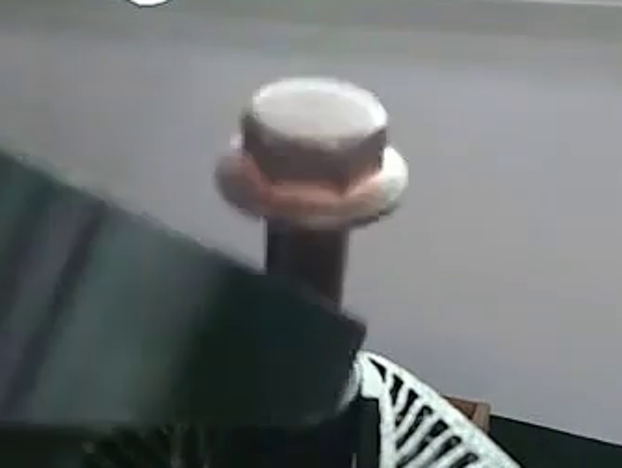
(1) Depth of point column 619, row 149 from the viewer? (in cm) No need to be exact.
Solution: Approx. 46 centimetres
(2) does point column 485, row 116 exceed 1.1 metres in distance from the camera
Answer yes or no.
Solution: No
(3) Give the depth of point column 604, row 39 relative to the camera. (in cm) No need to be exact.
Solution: Approx. 45 centimetres
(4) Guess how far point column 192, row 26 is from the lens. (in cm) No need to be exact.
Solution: Approx. 56 centimetres
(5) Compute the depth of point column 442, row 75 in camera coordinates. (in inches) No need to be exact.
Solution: Approx. 19 inches
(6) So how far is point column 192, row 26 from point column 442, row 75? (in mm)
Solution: Approx. 174 millimetres
